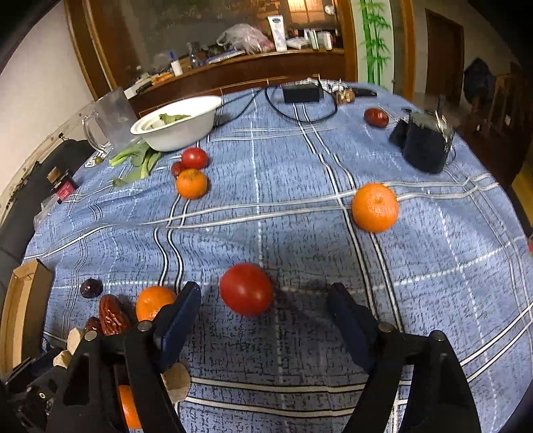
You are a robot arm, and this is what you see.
What's the distance to the red tomato at x=247, y=289 from the camera position? (Unit: centimetres) Number only. 10.5
What's the distance to the orange at x=375, y=207 from the camera position? (Unit: centimetres) Number only. 12.3
How far should the jaws open to grab the red tomato at x=247, y=289? (Unit: centimetres) Number only. 3.2
how far away is the orange at x=375, y=207 from the red tomato at x=247, y=289
(Unit: centimetres) Number only. 9.7
